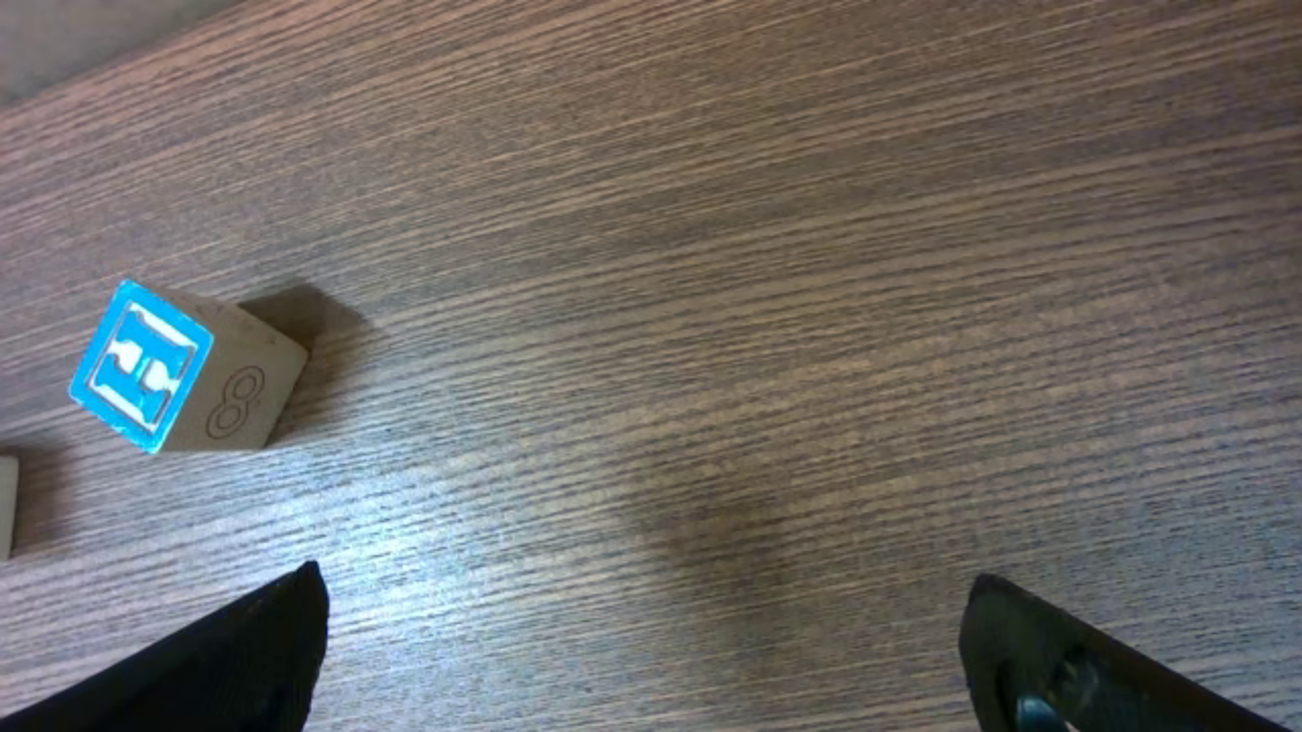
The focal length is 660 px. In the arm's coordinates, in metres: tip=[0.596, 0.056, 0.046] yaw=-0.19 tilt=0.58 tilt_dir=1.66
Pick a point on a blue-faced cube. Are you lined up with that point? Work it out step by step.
Blue-faced cube: at (188, 373)
Where the gripper would land: (687, 551)
Gap right in the picture ≈ -0.105 m
Gap up in the picture ≈ 0.038 m
Picture right, in the arm's axes = (cos(yaw), sin(yaw)) = (cos(-0.19), sin(-0.19)) = (0.982, -0.189)
Picture up, in the arm's axes = (-sin(yaw), cos(yaw)) = (0.189, 0.982)
Move = gap right · picture right + gap up · picture up = -0.105 · (0.982, -0.189) + 0.038 · (0.189, 0.982) = (-0.096, 0.057) m
New position = tip + move = (0.596, 0.056) + (-0.096, 0.057) = (0.500, 0.113) m
Length of the move = √((-0.096)² + 0.057²) = 0.112 m
Lined up (within 0.02 m)? 0.112 ≥ 0.02, so no
